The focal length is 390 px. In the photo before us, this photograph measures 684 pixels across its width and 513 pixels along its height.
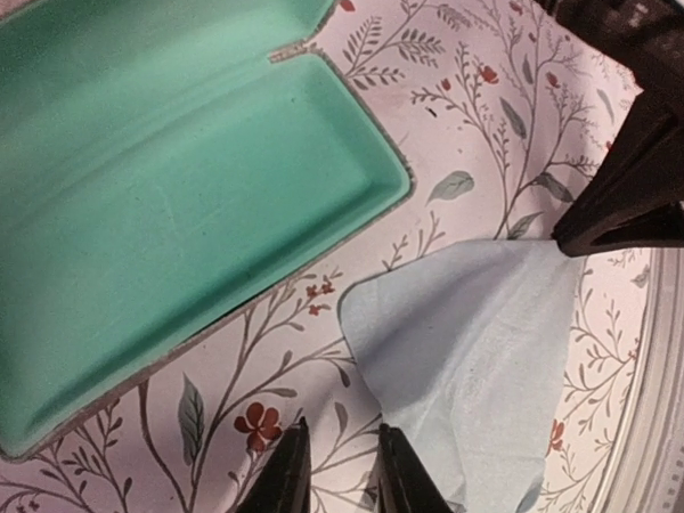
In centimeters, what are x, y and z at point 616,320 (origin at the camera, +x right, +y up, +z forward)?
(15.1, -3.6, 17.6)

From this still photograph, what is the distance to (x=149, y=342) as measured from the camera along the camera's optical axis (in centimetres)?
10.4

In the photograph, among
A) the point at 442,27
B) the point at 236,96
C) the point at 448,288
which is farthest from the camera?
the point at 442,27

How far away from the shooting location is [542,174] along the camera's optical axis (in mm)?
173

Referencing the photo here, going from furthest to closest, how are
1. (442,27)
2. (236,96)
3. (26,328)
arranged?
(442,27), (236,96), (26,328)

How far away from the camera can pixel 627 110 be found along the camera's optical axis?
22.3 centimetres

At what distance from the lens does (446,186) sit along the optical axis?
0.152 metres

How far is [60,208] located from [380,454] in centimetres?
13.6

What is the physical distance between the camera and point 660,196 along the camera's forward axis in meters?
0.105

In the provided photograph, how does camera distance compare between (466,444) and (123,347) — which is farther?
(466,444)

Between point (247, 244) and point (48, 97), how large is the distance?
0.076 m

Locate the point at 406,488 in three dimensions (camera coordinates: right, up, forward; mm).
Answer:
(12, -45, 66)

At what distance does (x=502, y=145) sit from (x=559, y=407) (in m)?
0.126

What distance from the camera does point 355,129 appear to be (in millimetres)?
131

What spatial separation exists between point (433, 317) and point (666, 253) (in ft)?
0.684

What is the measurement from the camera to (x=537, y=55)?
0.194m

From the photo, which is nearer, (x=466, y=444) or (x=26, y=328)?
(x=26, y=328)

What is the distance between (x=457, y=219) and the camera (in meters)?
0.151

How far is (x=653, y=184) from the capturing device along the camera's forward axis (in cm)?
10.8

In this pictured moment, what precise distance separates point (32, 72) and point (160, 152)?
5.3 centimetres

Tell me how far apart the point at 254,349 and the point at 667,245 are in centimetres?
17.8

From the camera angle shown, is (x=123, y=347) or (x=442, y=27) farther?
(x=442, y=27)

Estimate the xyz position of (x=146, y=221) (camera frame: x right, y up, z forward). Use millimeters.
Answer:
(-62, 11, 112)
